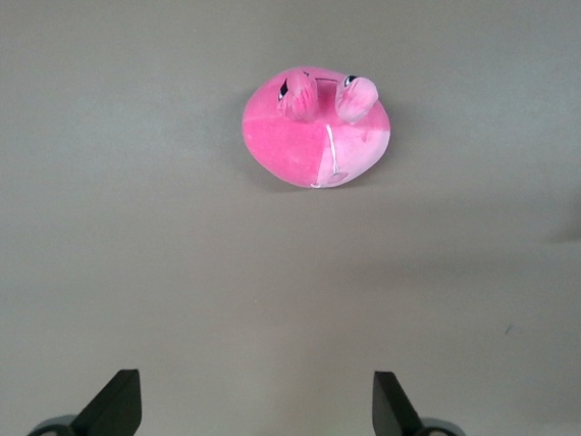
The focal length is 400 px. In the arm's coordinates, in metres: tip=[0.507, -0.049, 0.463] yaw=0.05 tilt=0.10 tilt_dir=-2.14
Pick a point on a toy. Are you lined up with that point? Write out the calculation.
Toy: pixel (315, 124)
Spot straight below the gripper: (292, 235)
Offset right in the image ≈ 0.033 m
Offset up in the image ≈ 0.149 m
Image right, in the arm's axes = (cos(yaw), sin(yaw)) = (cos(0.05), sin(0.05)) = (0.999, 0.050)
Image up, in the arm's axes = (-sin(yaw), cos(yaw)) = (-0.050, 0.999)
Move = offset right × image right + offset up × image up = 0.033 × (0.999, 0.050) + 0.149 × (-0.050, 0.999) = (0.026, 0.151) m
New position = tip + move = (0.507, -0.049) + (0.026, 0.151) = (0.533, 0.102) m
Length of the move = √(0.026² + 0.151²) = 0.153 m
Lined up (within 0.02 m)? 0.153 ≥ 0.02, so no
